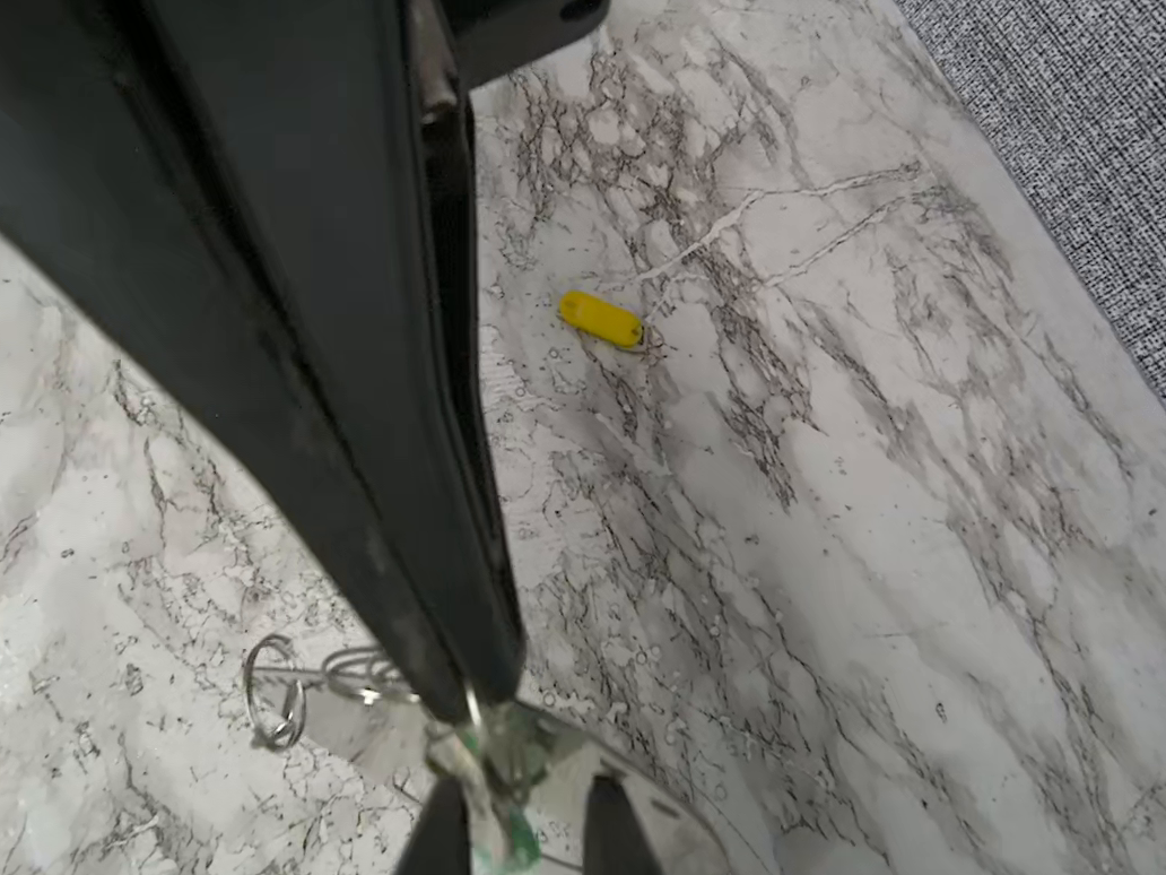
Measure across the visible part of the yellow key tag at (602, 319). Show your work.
Actual size: about 5.1 cm
Edge pixels: (560, 302), (645, 338)
Size in the image = sqrt((645 - 560)^2 + (338 - 302)^2) = 92 px
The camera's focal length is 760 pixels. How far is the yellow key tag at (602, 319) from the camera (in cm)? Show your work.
Depth = focal length * actual size / size in the image = 760 * 5.1 / 92 = 42.1 cm
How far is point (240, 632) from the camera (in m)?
0.308
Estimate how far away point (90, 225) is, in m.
0.065
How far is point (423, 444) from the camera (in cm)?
7.3
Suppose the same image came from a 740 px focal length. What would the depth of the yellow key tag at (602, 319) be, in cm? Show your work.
Depth = focal length * actual size / size in the image = 740 * 5.1 / 92 = 41.0 cm
